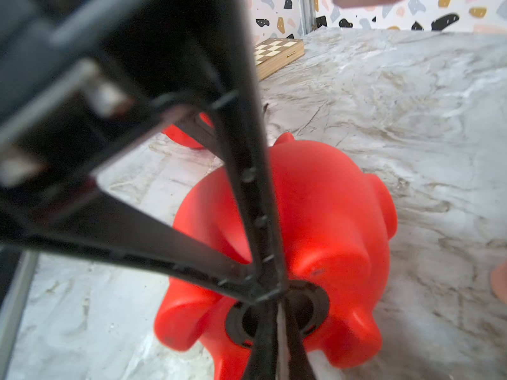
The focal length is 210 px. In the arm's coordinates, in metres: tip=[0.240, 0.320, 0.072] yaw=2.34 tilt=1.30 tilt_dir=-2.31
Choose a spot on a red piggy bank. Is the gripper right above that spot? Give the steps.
Red piggy bank: pixel (335, 205)
Where the gripper would land: (278, 310)
Offset right in the image ≈ 0.030 m
Offset up in the image ≈ 0.018 m
Image right, in the arm's axes = (cos(yaw), sin(yaw)) = (cos(2.34), sin(2.34)) = (-0.696, 0.718)
Image up, in the arm's axes = (-sin(yaw), cos(yaw)) = (-0.718, -0.696)
Move = offset right · image right + offset up · image up = 0.030 · (-0.696, 0.718) + 0.018 · (-0.718, -0.696) = (-0.034, 0.009) m
Target = tip + move = (0.240, 0.320) + (-0.034, 0.009) = (0.206, 0.329) m
Distance to move = √((-0.034)² + 0.009²) = 0.035 m
Lined up (within 0.02 m)? 0.035 ≥ 0.02, so no
